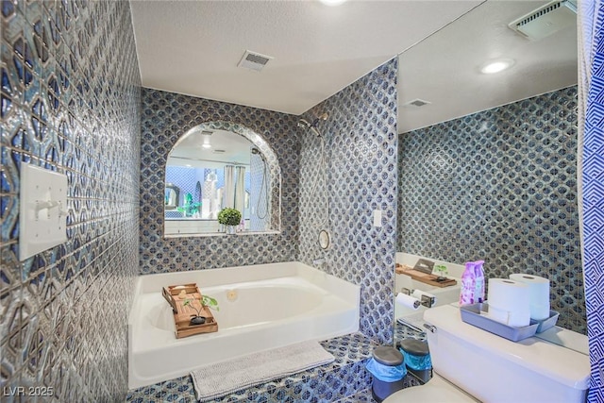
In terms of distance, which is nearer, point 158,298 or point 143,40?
point 143,40

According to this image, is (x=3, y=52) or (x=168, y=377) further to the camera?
(x=168, y=377)

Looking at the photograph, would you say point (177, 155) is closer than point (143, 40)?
No

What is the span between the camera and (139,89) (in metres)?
2.27

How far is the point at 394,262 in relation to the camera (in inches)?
78.7

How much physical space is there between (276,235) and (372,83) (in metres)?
1.89

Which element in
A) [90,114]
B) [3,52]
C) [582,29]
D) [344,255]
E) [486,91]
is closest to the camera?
[3,52]

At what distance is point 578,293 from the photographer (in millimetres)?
1129

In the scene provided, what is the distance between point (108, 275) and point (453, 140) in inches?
75.4

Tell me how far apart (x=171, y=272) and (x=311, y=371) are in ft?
5.63

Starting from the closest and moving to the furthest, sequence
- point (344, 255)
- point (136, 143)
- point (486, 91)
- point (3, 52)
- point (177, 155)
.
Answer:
point (3, 52)
point (486, 91)
point (136, 143)
point (344, 255)
point (177, 155)

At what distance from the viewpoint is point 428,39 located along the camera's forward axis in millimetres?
1781

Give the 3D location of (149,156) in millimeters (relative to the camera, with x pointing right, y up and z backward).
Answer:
(-1457, 433, -2617)

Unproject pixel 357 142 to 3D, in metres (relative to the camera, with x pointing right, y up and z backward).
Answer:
(0.48, 0.52, -2.38)

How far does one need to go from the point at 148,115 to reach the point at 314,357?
2.54 meters

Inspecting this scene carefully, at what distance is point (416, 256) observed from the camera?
1.92 metres

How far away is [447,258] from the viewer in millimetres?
1713

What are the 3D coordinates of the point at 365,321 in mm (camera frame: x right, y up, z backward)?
(520, -978, -2234)

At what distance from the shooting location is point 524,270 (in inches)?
51.0

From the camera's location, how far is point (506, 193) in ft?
4.59

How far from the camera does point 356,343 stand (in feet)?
6.92

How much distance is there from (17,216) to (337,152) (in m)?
2.44

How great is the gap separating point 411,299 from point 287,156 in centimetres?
206
